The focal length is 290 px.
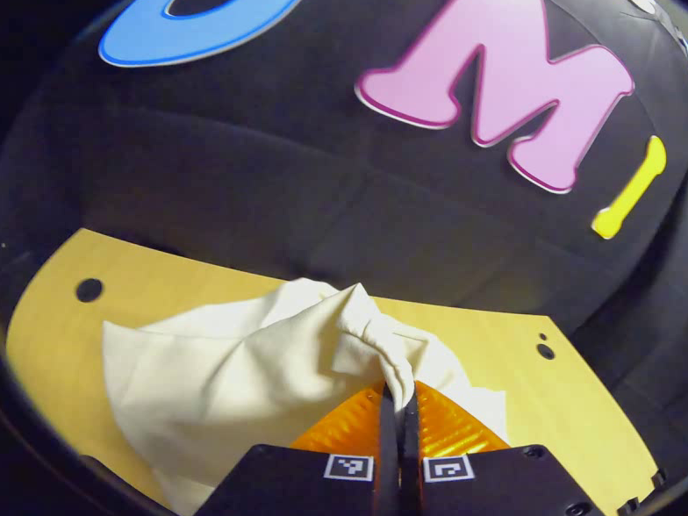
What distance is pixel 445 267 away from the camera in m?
0.45

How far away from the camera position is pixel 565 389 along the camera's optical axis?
1.245 feet

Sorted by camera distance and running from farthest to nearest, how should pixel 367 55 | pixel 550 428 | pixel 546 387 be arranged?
pixel 546 387 → pixel 550 428 → pixel 367 55

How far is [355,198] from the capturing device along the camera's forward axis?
35.6 centimetres

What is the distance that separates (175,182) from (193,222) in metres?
0.08

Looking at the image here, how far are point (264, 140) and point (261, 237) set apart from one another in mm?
160

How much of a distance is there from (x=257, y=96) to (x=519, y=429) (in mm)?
623

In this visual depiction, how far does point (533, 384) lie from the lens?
1.255 ft

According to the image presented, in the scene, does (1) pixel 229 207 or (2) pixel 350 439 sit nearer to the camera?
(2) pixel 350 439

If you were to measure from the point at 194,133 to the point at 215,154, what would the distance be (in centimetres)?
4.4

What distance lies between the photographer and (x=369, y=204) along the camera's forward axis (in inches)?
14.21

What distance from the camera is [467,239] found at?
1.323ft

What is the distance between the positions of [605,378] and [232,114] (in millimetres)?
1228

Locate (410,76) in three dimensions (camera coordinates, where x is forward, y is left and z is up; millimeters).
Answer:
(237, -59, 221)

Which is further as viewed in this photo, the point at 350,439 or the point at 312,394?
the point at 312,394

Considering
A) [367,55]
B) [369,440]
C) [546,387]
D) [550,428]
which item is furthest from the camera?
[546,387]

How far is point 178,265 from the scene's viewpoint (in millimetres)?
422

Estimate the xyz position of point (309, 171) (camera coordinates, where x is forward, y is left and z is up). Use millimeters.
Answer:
(329, 46, 119)

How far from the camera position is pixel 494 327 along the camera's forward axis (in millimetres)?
513

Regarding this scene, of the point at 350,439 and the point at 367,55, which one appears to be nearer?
the point at 350,439

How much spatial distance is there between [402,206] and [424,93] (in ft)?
0.56

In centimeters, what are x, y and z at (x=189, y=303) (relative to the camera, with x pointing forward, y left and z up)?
(37.9, 23.9, -7.6)

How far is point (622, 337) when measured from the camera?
525mm
